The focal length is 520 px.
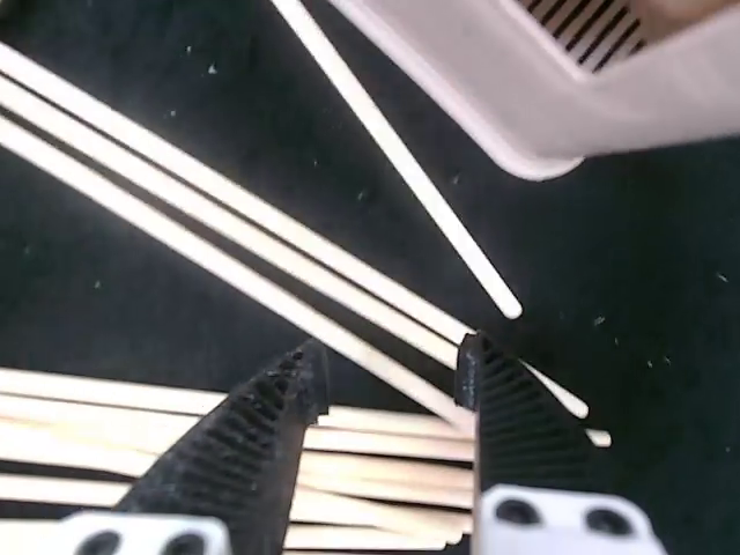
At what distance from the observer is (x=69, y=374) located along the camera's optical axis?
0.470ft

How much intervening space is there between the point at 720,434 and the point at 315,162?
0.518 ft

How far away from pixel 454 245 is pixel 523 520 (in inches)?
3.46

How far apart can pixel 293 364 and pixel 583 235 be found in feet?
0.31

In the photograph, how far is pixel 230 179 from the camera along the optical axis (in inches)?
5.56

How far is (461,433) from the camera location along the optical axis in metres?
0.16

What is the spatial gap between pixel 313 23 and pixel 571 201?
0.289 ft

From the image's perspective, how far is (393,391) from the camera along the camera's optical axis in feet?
0.51

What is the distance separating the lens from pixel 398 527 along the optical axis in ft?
0.53

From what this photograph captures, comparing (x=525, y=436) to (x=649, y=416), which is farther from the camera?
(x=649, y=416)

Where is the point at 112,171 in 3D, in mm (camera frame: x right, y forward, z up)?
(-71, 138, 28)

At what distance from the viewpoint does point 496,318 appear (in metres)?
0.16

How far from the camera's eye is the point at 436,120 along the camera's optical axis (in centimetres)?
14.6

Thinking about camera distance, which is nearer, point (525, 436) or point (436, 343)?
point (525, 436)

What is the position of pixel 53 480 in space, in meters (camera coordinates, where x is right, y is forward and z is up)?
(-0.094, 0.148, -0.057)

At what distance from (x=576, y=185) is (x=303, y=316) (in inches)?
3.48

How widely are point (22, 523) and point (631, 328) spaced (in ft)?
0.62

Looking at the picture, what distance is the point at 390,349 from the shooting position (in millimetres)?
154

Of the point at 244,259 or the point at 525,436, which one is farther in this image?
the point at 244,259

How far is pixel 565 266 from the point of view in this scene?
0.16 meters

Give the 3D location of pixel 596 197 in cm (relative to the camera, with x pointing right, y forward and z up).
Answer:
(6.3, 15.5, 2.4)
